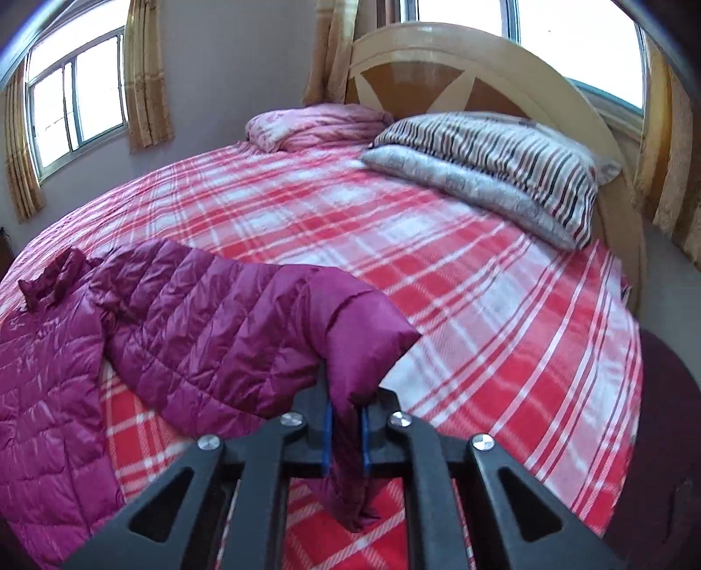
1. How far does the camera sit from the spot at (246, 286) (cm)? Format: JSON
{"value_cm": 17.3}
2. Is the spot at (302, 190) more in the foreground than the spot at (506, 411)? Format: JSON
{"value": false}
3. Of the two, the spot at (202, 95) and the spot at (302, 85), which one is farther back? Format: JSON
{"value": "spot at (302, 85)"}
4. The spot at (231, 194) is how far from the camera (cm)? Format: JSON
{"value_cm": 51.4}
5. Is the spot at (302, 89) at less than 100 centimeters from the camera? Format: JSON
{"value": false}
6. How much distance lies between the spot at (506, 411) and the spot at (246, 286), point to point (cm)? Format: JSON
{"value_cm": 21.6}
